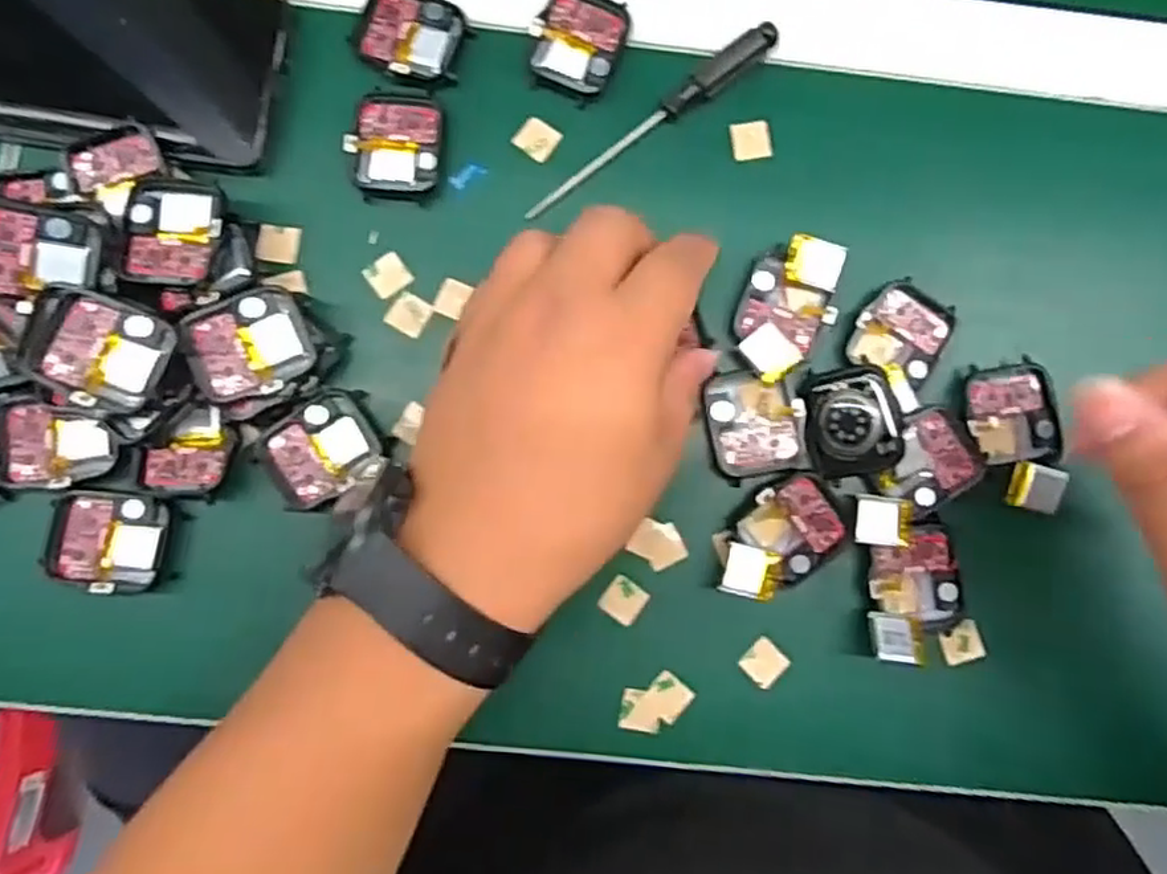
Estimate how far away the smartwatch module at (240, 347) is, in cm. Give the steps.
Edges: (190, 372), (309, 326)
Actual size ~ 4.8 cm
Apparent size = sqrt((309 - 190)**2 + (372 - 326)**2) = 128 px
Focal length ~ 830 px
Depth = focal length * actual size / apparent size = 830 * 4.8 / 128 = 31.1 cm
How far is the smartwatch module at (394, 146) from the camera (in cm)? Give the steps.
Edges: (394, 92), (394, 200)
Actual size ~ 4.5 cm
Apparent size = 200 - 92 = 108 px
Depth = focal length * actual size / apparent size = 830 * 4.5 / 108 = 34.6 cm
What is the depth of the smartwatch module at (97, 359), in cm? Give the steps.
Edges: (26, 330), (168, 374)
Actual size ~ 5.3 cm
Apparent size = sqrt((168 - 26)**2 + (374 - 330)**2) = 149 px
Depth = focal length * actual size / apparent size = 830 * 5.3 / 149 = 29.5 cm
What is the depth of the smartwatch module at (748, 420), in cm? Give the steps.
Edges: (737, 370), (737, 484)
Actual size ~ 4.7 cm
Apparent size = 484 - 370 = 114 px
Depth = focal length * actual size / apparent size = 830 * 4.7 / 114 = 34.2 cm
